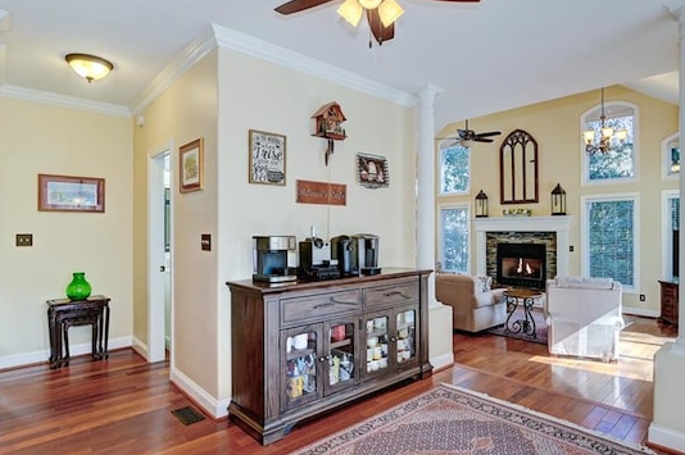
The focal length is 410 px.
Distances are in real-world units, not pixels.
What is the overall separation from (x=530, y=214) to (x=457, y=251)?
70.3 inches

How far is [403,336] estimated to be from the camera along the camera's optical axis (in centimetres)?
357

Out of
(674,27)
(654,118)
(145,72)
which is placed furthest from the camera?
(654,118)

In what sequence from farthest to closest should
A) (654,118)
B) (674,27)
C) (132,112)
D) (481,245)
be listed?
1. (481,245)
2. (654,118)
3. (132,112)
4. (674,27)

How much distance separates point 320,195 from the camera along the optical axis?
137 inches

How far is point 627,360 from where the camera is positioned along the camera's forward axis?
4132 mm

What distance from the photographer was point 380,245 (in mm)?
4003

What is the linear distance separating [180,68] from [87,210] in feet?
6.89

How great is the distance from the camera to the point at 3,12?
268 centimetres

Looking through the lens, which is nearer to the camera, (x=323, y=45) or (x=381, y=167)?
(x=323, y=45)

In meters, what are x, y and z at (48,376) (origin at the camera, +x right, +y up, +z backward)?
(-2.64, -1.34, -3.90)

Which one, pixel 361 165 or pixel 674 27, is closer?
pixel 674 27

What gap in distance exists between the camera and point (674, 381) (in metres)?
2.42

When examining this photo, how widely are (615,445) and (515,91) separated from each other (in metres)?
3.15

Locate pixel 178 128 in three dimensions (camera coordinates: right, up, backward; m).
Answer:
(-1.38, 0.84, -3.55)

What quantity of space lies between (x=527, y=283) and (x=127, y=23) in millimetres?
7101

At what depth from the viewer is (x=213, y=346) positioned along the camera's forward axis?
3.05 meters

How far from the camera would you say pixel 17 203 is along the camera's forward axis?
4.18 m

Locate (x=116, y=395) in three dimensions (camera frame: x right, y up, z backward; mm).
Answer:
(-1809, -1346, -3446)

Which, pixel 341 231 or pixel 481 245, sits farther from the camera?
pixel 481 245

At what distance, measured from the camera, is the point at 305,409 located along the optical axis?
2.83 metres

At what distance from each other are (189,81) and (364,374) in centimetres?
272

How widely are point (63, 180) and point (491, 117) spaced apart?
7.06 m
